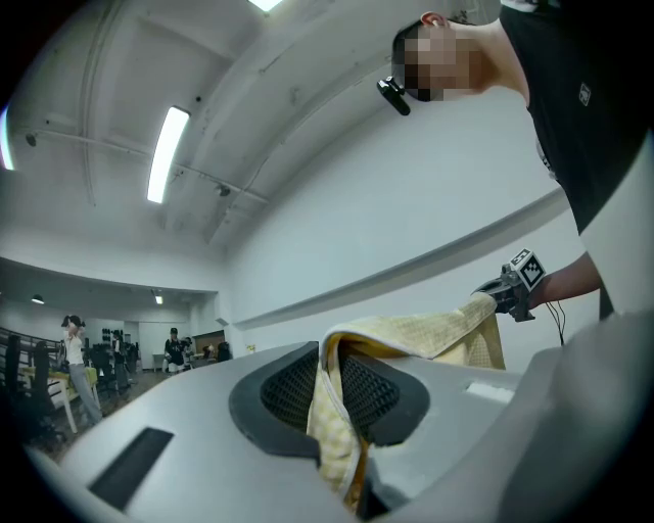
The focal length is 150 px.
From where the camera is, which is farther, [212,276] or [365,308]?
[212,276]

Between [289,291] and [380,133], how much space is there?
191.6cm

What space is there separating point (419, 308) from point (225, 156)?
267.4 cm

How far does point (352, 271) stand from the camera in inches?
49.51

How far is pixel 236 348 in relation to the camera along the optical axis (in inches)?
94.71

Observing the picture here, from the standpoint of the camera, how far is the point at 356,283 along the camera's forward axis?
4.332 feet

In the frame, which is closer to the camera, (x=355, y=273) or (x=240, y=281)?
(x=355, y=273)

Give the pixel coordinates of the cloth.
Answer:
(343, 419)

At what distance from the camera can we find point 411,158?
3.402 feet

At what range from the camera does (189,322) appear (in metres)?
4.326

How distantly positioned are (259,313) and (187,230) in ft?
7.670

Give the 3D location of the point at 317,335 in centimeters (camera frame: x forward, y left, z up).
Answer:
(155.3, 9.5, -79.3)

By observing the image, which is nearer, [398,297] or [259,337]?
[398,297]

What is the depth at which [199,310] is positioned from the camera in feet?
12.664

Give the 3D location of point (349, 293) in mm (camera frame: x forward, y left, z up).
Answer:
(1402, -220, -300)

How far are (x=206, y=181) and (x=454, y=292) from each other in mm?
3086

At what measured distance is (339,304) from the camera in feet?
4.740

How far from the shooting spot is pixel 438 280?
96.8cm
